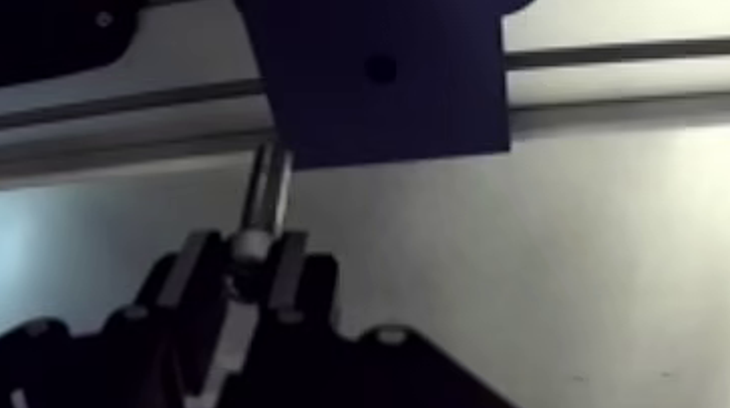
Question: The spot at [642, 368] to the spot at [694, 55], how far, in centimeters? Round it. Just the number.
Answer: 21

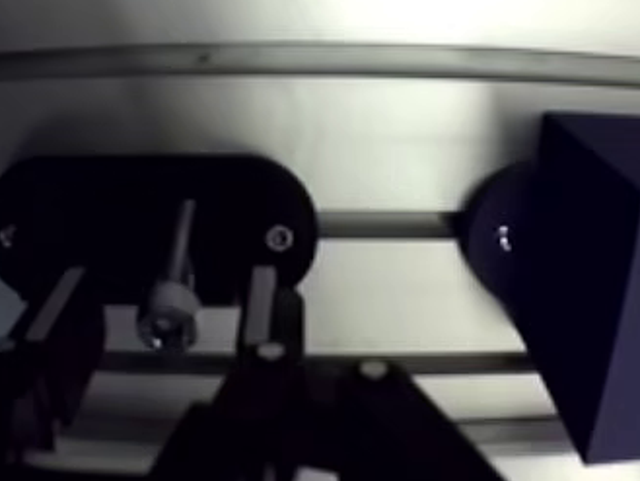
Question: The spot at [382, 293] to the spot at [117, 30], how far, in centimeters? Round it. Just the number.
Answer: 11

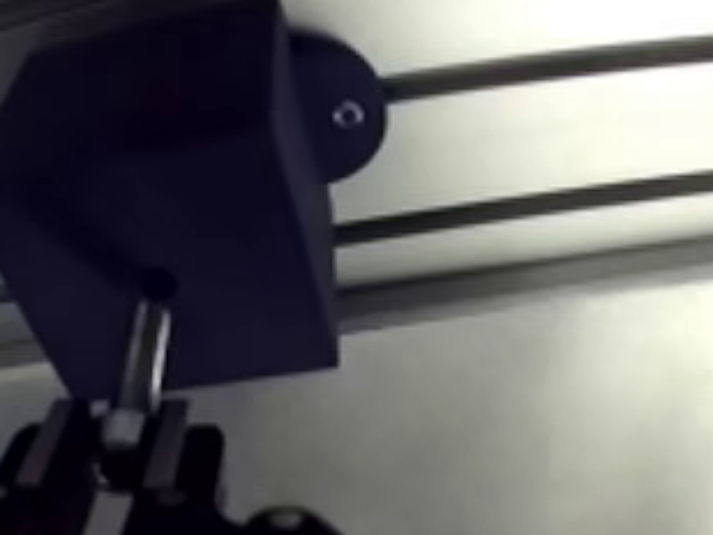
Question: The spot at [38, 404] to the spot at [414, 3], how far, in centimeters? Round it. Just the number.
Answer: 21

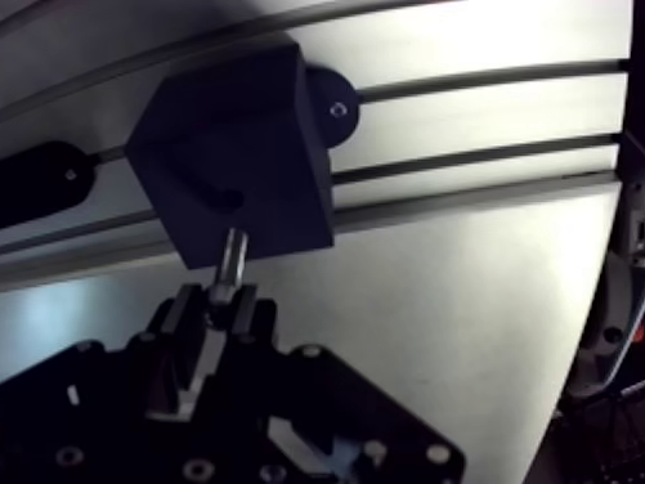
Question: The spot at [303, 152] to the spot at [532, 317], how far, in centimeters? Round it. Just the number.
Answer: 26

